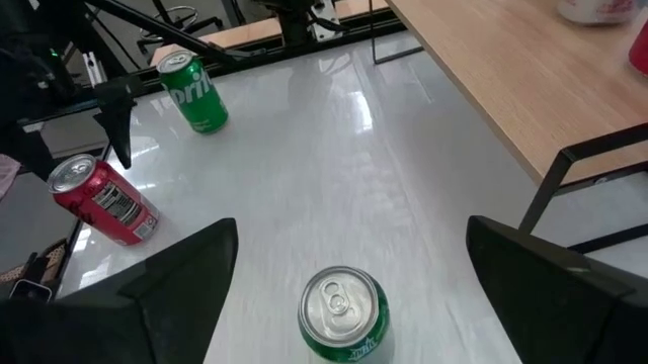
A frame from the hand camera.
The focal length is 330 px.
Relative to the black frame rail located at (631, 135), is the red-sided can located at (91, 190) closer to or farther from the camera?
Farther.
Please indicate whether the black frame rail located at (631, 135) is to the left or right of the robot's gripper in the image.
Right.
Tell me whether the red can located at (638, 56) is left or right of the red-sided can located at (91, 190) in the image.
Right.
